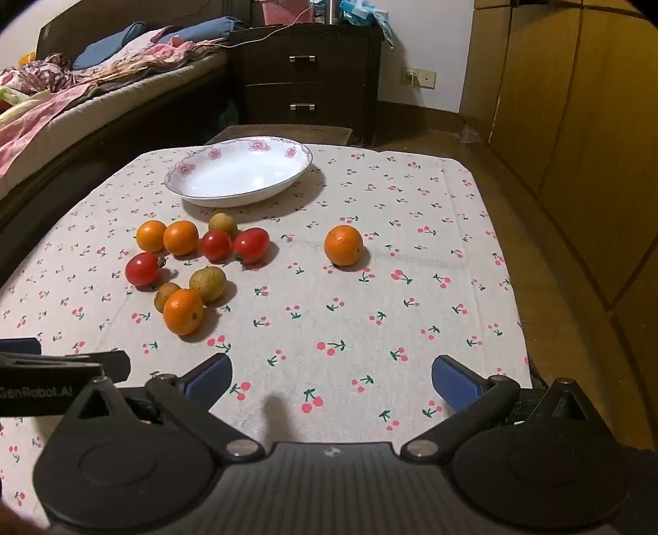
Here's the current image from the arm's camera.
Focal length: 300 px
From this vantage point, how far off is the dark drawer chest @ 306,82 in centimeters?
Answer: 96.3 cm
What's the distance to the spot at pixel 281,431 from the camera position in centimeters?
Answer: 17.2 cm
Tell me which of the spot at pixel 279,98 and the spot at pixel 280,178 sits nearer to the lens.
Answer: The spot at pixel 280,178
